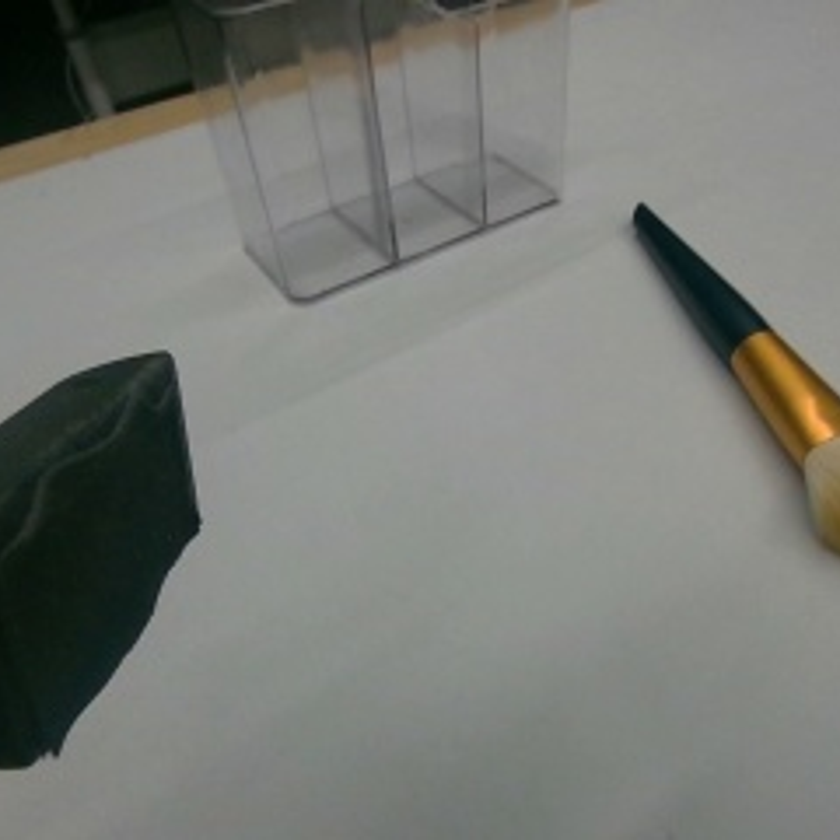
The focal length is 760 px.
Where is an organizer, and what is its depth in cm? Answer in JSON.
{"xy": [386, 99], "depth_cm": 25.3}
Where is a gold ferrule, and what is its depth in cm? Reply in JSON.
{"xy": [810, 414], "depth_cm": 21.1}
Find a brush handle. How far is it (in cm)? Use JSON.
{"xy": [726, 323], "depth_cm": 24.4}
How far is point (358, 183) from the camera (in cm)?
26.6
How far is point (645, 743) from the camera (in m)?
0.16
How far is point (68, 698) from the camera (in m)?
0.07
